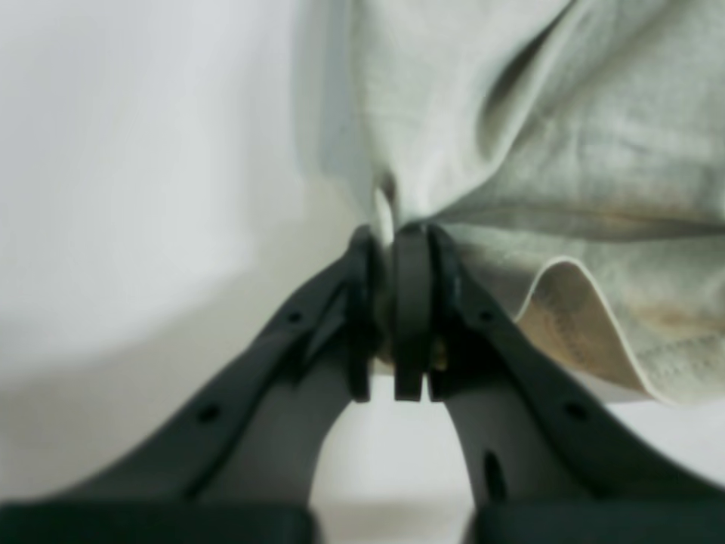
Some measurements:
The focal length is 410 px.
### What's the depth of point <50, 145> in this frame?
16.0 centimetres

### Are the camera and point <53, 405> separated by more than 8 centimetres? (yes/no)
Yes

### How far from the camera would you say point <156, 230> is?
14.8 centimetres

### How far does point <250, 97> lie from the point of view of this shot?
14.1 centimetres

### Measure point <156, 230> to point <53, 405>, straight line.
7.6 centimetres

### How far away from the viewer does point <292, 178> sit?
13.6 centimetres

